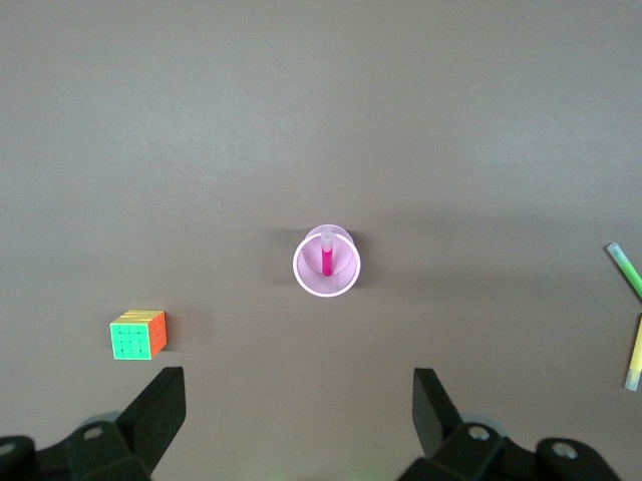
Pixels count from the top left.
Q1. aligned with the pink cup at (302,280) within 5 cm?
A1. yep

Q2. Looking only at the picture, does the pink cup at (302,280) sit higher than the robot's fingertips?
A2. yep

